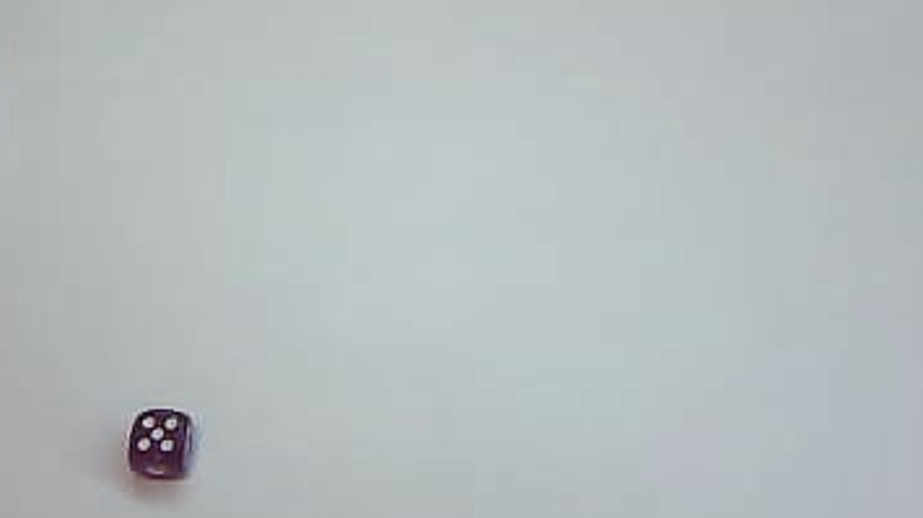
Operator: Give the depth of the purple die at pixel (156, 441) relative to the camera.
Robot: 25.9 centimeters
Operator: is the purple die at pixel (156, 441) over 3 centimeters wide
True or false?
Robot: false
